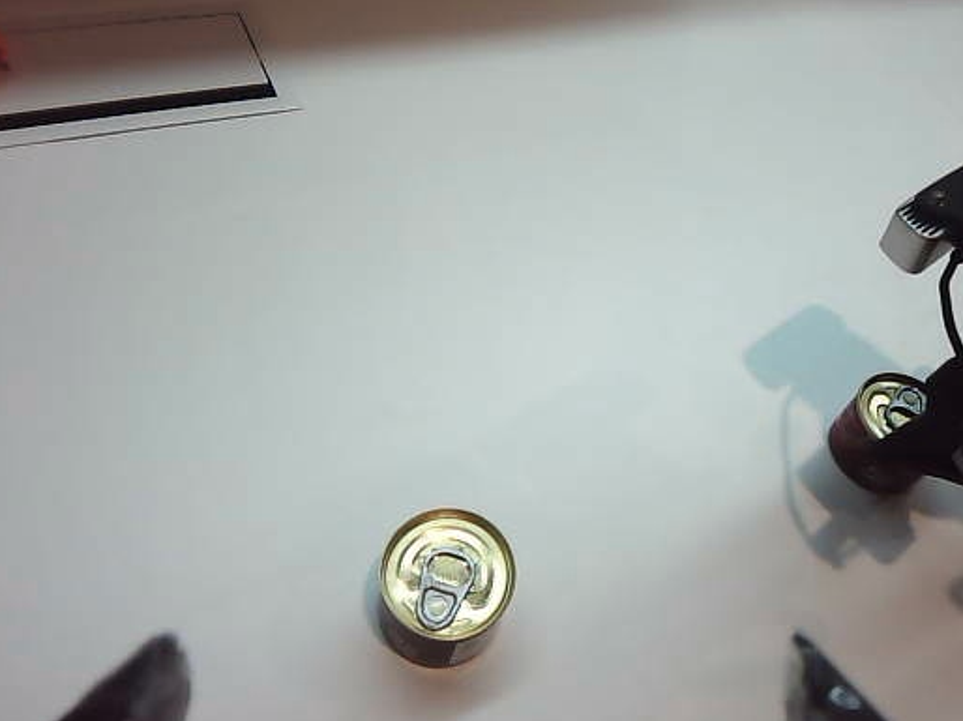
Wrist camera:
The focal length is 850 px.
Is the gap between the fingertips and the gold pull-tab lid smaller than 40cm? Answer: Yes.
